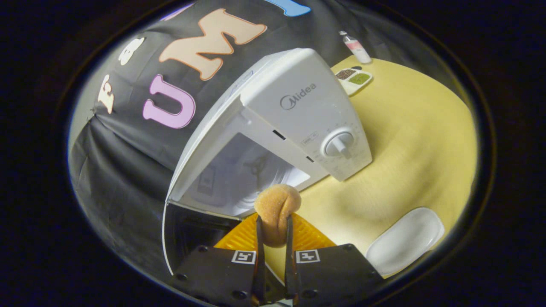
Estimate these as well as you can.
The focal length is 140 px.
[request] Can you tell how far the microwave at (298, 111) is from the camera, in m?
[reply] 0.119 meters
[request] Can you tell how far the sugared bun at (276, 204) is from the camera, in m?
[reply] 0.127 meters
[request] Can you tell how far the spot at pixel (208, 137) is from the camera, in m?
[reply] 0.153 meters
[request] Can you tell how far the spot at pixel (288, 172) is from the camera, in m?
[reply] 0.299 meters
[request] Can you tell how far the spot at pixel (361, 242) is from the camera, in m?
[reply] 0.157 meters
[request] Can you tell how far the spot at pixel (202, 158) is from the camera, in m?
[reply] 0.175 meters
